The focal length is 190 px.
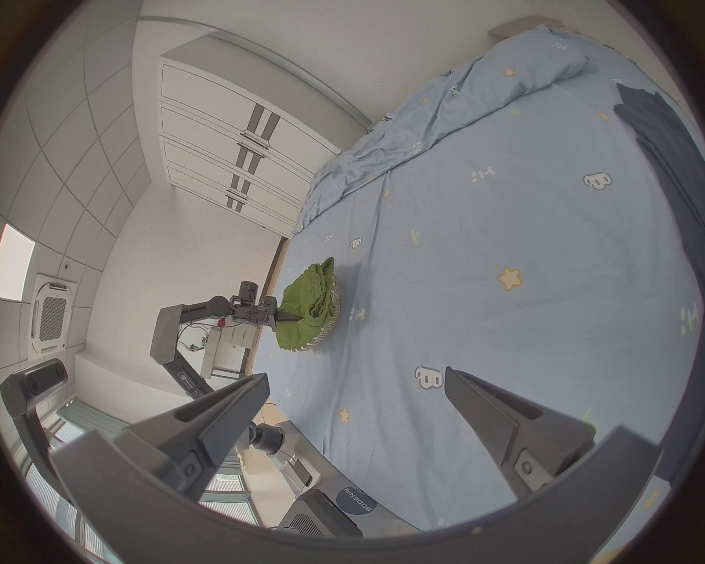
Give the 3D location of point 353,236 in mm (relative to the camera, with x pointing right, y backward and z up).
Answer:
(5, -642, 160)

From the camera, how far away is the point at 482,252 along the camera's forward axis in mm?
284

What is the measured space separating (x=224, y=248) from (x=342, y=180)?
9.318 feet

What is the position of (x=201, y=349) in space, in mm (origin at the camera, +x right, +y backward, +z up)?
(-2394, -2453, -1049)

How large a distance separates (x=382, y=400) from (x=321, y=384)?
0.218 meters

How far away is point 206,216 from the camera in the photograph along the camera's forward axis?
2.601m

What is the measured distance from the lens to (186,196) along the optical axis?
94.29 inches

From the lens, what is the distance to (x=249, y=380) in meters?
0.078

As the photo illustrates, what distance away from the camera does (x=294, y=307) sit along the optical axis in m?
0.576

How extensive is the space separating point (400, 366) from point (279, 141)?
152.2cm

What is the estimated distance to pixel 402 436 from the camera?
0.268 metres

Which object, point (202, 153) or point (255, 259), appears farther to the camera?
point (255, 259)

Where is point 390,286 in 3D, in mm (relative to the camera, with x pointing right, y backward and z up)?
(88, -426, -9)

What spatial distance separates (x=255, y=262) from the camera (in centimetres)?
306.8

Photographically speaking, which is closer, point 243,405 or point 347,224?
point 243,405

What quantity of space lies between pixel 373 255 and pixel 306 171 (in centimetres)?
125.4

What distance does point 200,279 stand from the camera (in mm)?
2511

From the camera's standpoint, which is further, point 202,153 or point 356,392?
point 202,153

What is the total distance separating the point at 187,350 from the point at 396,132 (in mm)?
3651

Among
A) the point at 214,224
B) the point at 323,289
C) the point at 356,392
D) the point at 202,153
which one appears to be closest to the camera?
the point at 356,392

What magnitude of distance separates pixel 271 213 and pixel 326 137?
1.222m

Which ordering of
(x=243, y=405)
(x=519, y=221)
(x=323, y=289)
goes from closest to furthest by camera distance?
(x=243, y=405), (x=519, y=221), (x=323, y=289)

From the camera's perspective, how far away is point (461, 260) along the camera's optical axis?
311 mm
